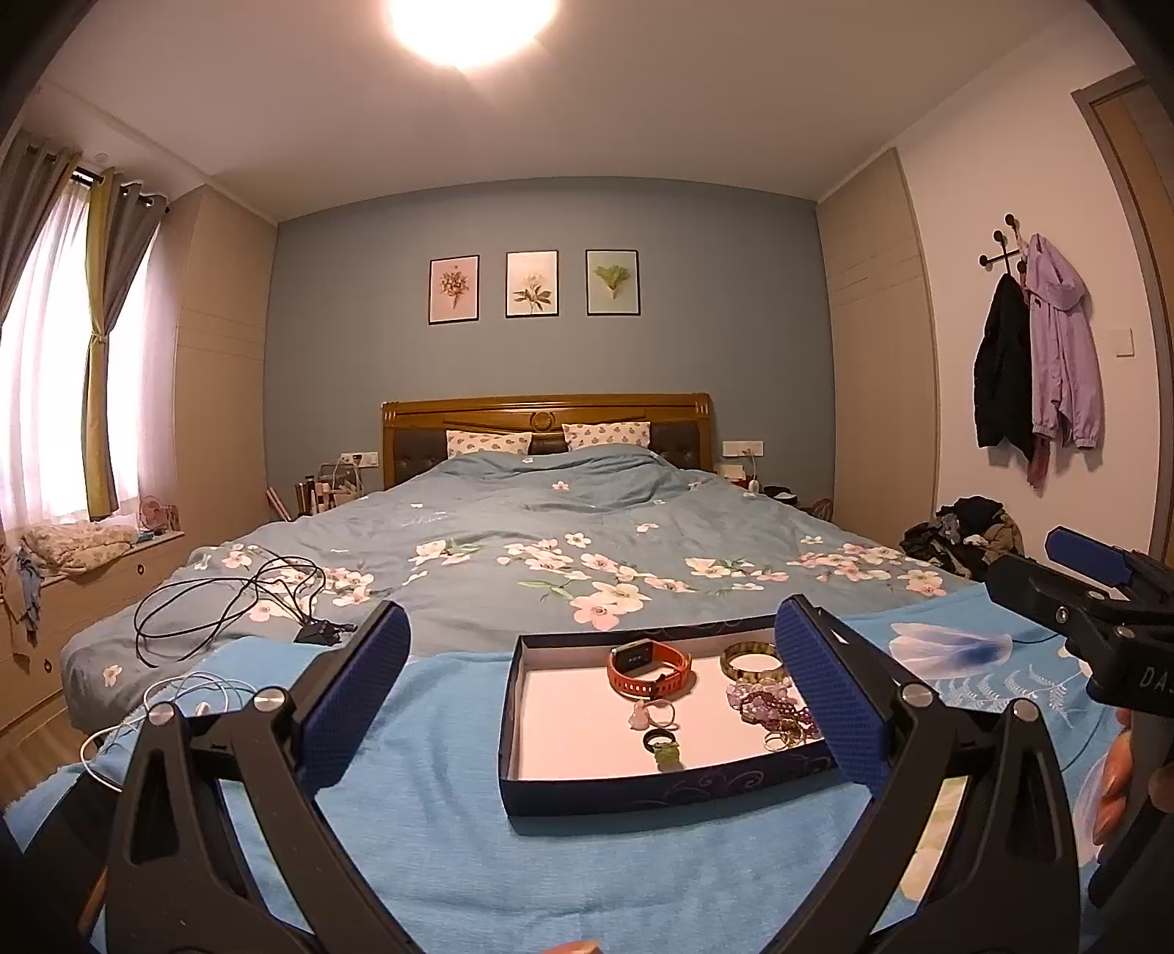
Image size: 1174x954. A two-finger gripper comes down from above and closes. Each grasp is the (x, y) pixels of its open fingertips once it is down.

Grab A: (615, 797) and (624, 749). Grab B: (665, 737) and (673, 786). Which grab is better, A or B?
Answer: B

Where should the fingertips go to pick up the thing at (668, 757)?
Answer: [[665, 739], [668, 784]]

